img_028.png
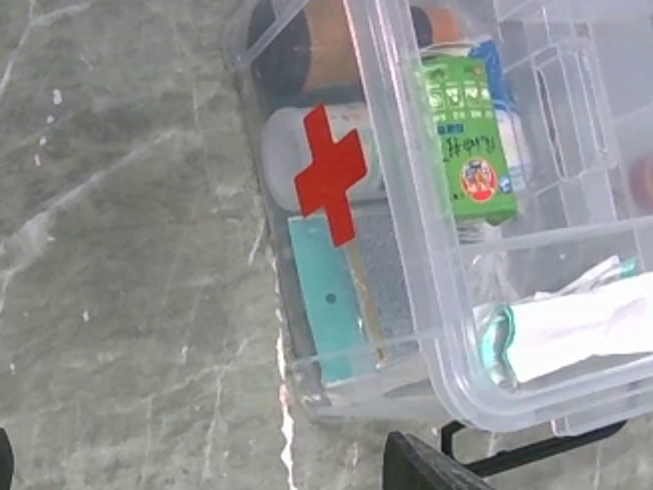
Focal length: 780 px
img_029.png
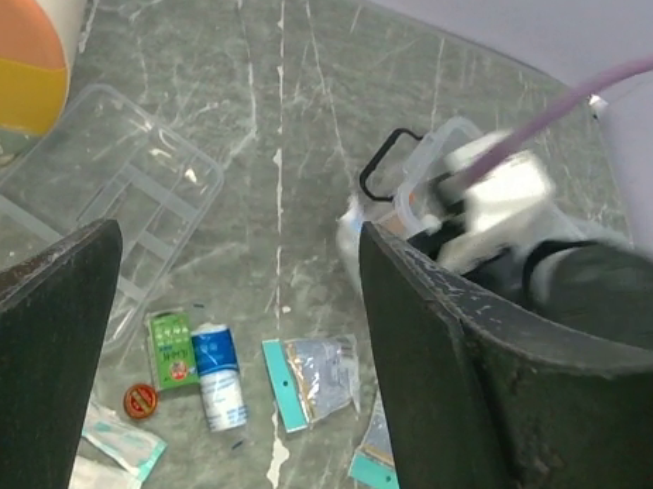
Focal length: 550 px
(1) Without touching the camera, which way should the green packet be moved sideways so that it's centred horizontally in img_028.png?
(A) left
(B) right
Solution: A
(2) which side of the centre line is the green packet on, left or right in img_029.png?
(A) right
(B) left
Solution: B
